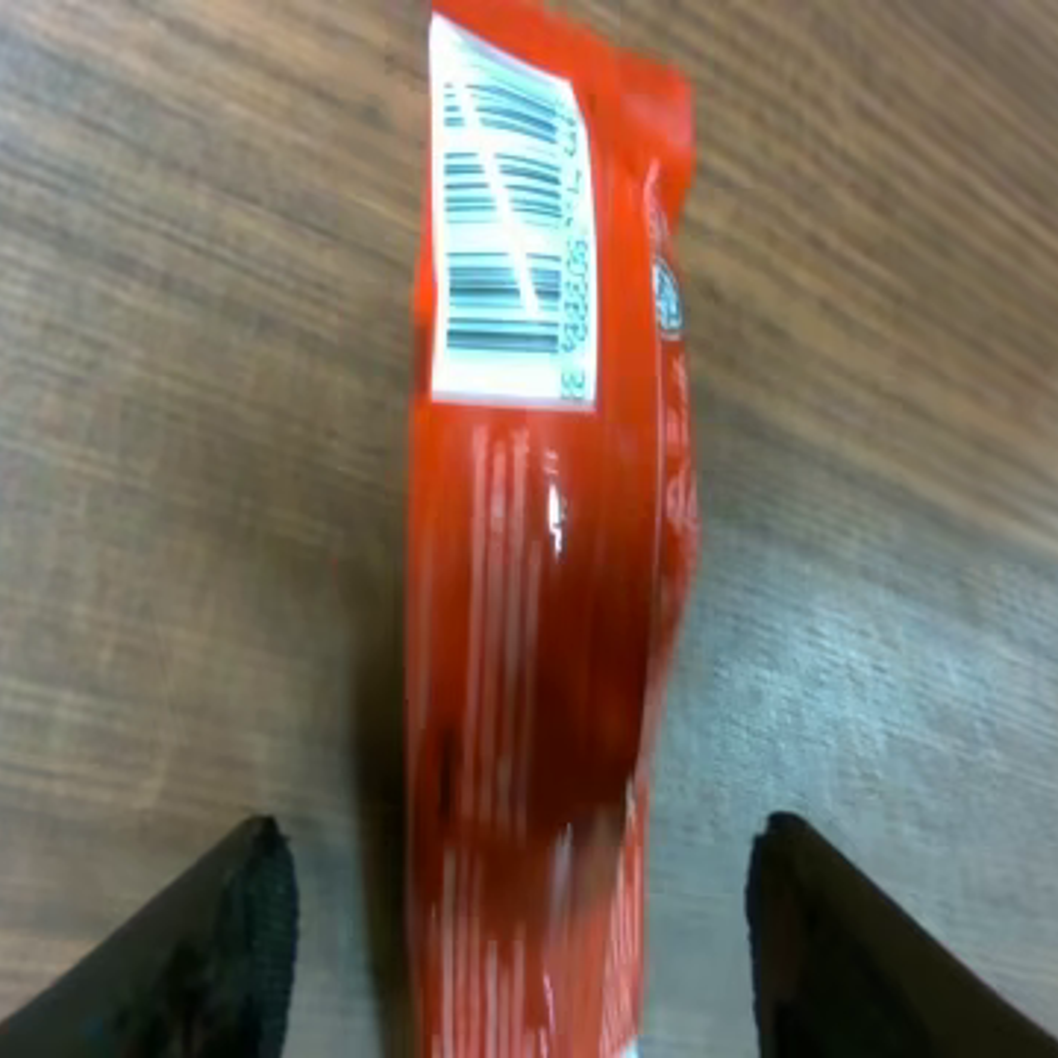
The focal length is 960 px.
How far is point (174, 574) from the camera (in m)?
0.097
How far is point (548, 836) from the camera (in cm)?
9.5
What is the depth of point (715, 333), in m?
0.116
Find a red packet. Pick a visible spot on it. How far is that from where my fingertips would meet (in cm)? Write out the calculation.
Where the fingertips would meet: pixel (517, 869), depth ≈ 9.5 cm
Red packet: pixel (548, 415), depth ≈ 8.9 cm
Forward = object depth - fingertip depth = 8.9 - 9.5 = -0.6 cm
Right of the fingertips ≈ 0.3 cm
Down from the fingertips ≈ -4.5 cm
Distance = sqrt(forward^2 + right^2 + down^2) = sqrt((-0.6)^2 + 0.3^2 + (-4.5)^2) = 4.5 cm
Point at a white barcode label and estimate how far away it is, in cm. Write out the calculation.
Pixel: (515, 224)
Edge pixels: (511, 56), (515, 400)
Span in the image = sqrt((515 - 511)^2 + (400 - 56)^2) = 344 px
Real span ≈ 3.4 cm
Depth = focal length * real span / span in the image = 960 * 3.4 / 344 = 9.5 cm
